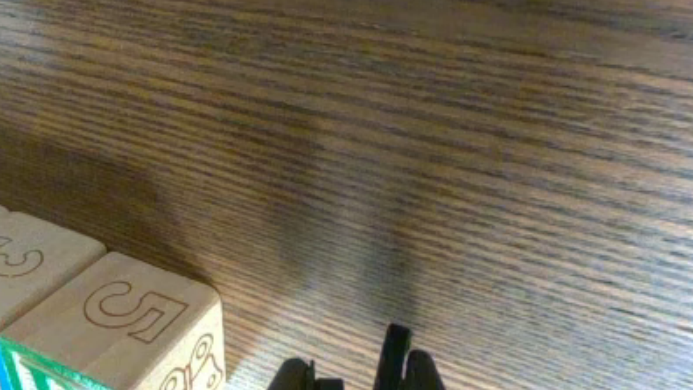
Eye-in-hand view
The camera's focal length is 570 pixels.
(1) The spot at (272, 292): how much farther than the spot at (482, 111)? Reply in plain English.
Solution: 3.3 cm.
(2) Does the spot at (216, 207) or the spot at (672, 151) sit farther from the camera? Reply in plain English.
Solution: The spot at (216, 207).
(3) Checking: how far is the spot at (188, 132) from my camera right now? Reply in plain English.
Solution: I'd say 10.2 cm.
(4) Is the spot at (445, 28) farther from the camera than the spot at (459, 387), or is it the other way around? Reply in plain English.
Solution: The spot at (459, 387) sits farther back.
(5) Please give distance of the spot at (188, 132) from the spot at (459, 387). Reply in plain English.
Solution: Somewhere around 6.8 cm.
